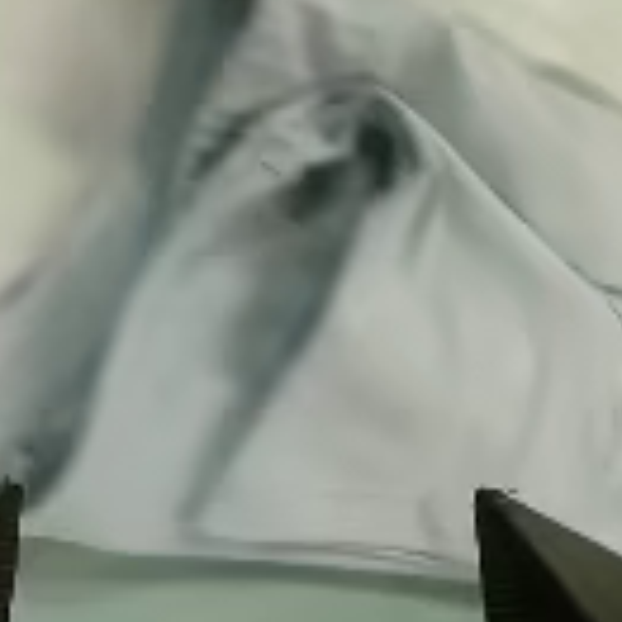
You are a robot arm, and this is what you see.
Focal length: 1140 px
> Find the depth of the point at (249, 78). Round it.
Its depth is about 0.34 m.
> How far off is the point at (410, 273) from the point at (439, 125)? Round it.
Roughly 0.05 m in a straight line.
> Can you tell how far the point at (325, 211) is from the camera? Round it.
I'd say 0.36 m.
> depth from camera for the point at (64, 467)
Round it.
Maybe 0.31 m.
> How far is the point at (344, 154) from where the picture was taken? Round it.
About 0.36 m.
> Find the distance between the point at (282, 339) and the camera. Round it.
Its depth is about 0.35 m.
